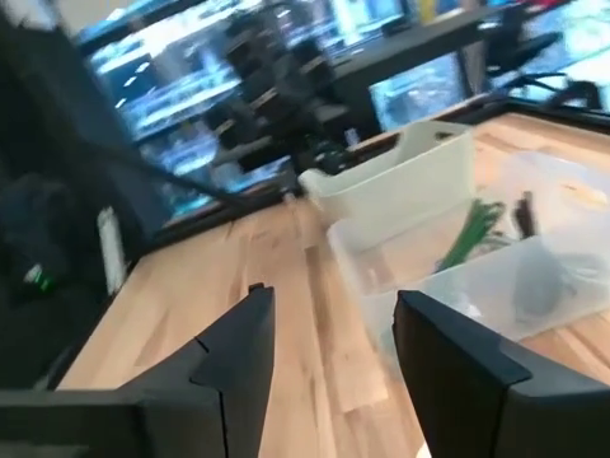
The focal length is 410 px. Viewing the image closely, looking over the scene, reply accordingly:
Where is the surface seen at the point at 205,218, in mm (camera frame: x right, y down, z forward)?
(-192, -20, 789)

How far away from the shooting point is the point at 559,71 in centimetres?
340.2

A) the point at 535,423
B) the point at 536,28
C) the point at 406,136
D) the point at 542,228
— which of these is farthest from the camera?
the point at 536,28

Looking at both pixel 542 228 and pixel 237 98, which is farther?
pixel 237 98

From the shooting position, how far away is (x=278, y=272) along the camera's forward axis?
0.515 meters

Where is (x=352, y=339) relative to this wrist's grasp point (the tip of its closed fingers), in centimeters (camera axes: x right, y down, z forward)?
(3.2, 7.6, 24.6)

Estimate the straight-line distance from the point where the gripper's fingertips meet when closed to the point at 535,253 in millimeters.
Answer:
195

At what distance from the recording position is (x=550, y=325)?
0.285m

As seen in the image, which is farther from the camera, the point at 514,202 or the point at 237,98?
the point at 237,98

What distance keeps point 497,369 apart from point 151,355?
17.82 inches

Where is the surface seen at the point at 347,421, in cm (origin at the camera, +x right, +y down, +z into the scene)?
(2.9, 13.3, 28.1)

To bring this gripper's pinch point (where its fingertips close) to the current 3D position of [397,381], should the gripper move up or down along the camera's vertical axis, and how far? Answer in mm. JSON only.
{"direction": "down", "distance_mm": 91}

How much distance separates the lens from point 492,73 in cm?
336.0

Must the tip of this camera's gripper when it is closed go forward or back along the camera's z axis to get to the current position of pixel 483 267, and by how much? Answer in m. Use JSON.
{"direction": "forward", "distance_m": 0.144}

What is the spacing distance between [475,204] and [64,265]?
0.803 metres

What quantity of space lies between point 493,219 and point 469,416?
0.334 meters

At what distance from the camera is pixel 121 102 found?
11.381 ft

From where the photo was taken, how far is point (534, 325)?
11.13 inches

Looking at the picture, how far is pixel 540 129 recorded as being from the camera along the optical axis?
614mm

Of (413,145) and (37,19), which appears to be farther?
(37,19)

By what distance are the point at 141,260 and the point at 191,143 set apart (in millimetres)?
3032

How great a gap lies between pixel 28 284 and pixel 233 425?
89.2 centimetres

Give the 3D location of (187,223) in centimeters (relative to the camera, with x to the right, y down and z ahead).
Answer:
(-23.0, -1.1, 80.2)

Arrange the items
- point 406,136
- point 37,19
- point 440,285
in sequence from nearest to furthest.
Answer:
point 440,285
point 406,136
point 37,19

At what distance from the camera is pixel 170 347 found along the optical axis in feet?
1.476

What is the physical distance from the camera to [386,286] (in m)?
0.402

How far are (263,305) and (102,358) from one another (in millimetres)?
481
